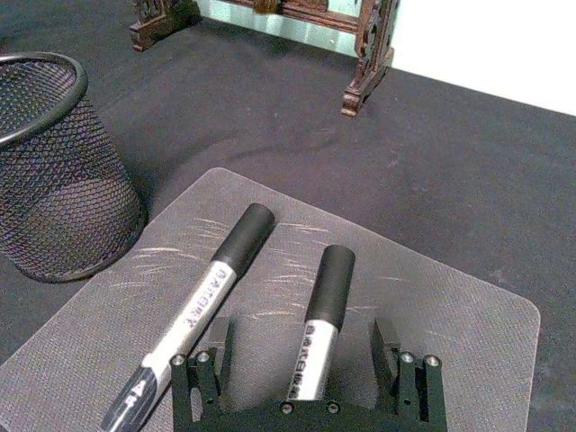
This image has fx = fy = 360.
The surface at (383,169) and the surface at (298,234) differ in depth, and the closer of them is the surface at (298,234).
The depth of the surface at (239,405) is 6 inches.
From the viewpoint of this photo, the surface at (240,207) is 10 inches away.
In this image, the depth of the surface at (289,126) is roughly 12 inches.
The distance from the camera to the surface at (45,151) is 6 inches.
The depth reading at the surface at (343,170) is 10 inches.
